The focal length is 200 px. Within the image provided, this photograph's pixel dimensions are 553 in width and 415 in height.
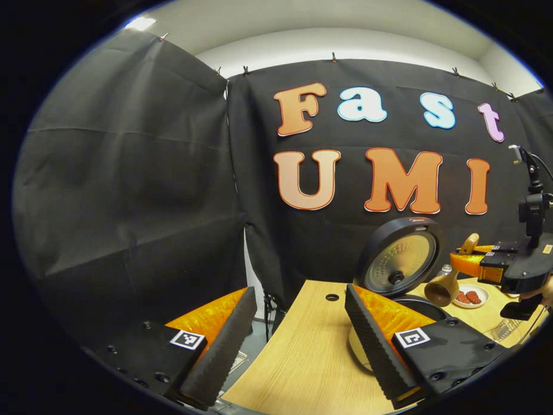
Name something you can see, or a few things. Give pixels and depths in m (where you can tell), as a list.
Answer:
- rice cooker [399,260]: 0.356 m
- wooden table [308,355]
- spoon [443,288]

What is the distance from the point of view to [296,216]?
94.4 centimetres

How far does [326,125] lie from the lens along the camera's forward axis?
2.629ft

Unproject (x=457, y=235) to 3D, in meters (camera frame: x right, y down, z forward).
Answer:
(0.848, 0.154, 0.594)

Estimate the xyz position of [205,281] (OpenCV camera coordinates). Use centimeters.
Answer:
(-31.7, 36.6, 74.5)

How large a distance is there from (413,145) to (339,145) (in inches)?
13.67

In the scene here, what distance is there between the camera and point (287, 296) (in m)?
1.15

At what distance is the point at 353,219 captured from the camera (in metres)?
0.81

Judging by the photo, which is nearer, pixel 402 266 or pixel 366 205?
pixel 402 266

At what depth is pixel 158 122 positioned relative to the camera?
0.56 meters

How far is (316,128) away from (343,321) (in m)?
0.91

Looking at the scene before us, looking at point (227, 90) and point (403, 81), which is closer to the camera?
point (403, 81)

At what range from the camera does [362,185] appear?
767mm

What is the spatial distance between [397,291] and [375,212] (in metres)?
0.46

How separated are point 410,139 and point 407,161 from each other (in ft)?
0.41

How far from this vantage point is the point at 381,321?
3.16 inches

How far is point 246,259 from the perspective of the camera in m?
1.10

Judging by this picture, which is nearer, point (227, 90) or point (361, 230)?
point (361, 230)
